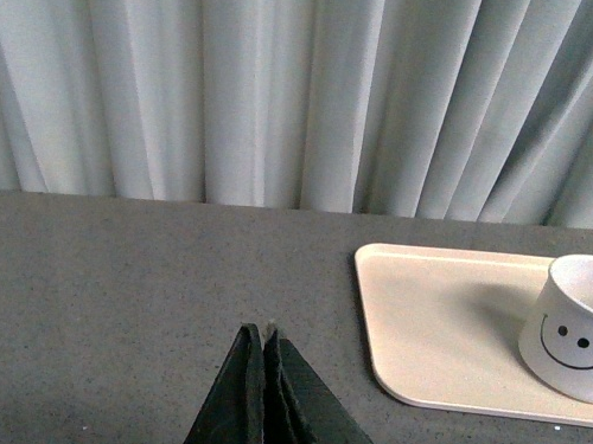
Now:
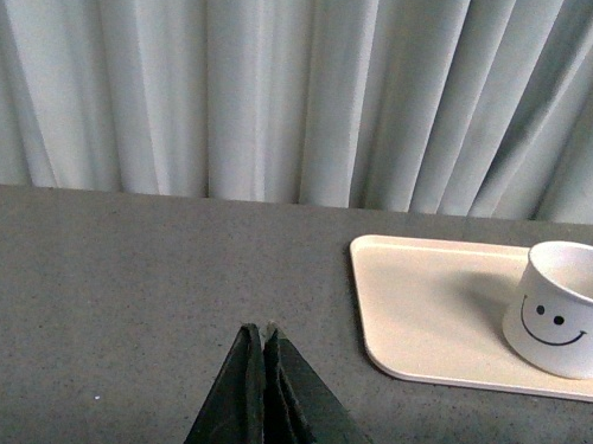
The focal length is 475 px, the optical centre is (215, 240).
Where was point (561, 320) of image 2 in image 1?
[586, 343]
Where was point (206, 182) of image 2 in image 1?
[203, 187]
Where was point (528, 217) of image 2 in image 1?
[540, 222]
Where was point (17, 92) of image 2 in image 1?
[3, 94]
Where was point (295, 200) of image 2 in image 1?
[296, 205]
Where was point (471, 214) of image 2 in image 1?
[481, 220]
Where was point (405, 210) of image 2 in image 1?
[411, 215]
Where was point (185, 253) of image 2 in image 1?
[181, 264]
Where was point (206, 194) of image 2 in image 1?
[203, 199]
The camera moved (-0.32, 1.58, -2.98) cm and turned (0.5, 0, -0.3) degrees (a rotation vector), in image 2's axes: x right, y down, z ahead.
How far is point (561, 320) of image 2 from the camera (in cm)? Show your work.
Match in image 1: (586, 343)
Lens distortion: small
Without the rotation = (586, 343) rotated by (-0.5, 0, 0.3) degrees = (586, 349)
Parallax in y = 349 - 320 = 29 px
Pixels from centre = 349 - 240 = 109 px
Depth = (focal length * move down - pixels from centre * move ahead) / parallax = (475 * 1.58 - 109 * (-2.98)) / 29 = (750.5 - (-324.82)) / 29 = 1075.32 / 29 = 37.1 cm
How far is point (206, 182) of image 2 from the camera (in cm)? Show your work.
Match in image 1: (203, 187)
Lens distortion: small
Without the rotation = (203, 187) rotated by (-0.5, 0, 0.3) degrees = (203, 191)
Parallax in y = 191 - 182 = 9 px, too small to triangulate
Depth by eye ~ 70.7 cm
